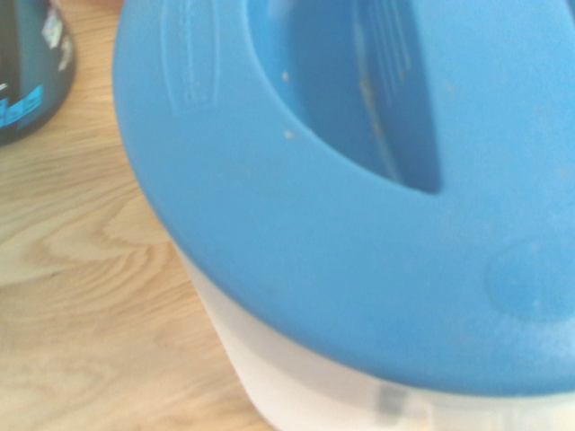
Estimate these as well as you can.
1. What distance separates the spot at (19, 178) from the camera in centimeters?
34.3cm
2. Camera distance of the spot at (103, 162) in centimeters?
35.3cm
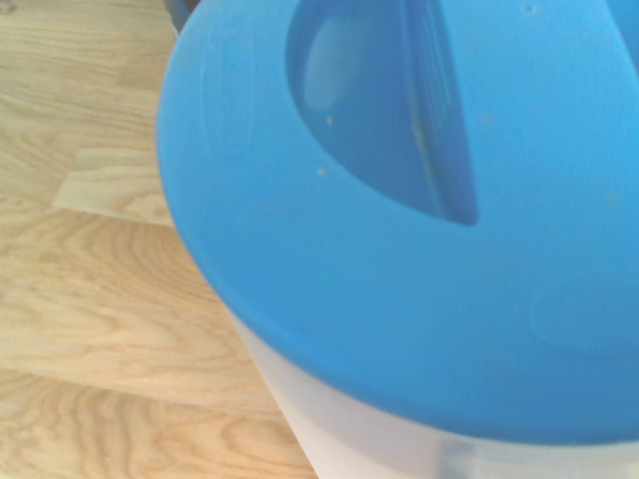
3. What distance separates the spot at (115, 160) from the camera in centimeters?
40.6cm
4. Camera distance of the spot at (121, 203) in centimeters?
39.0cm
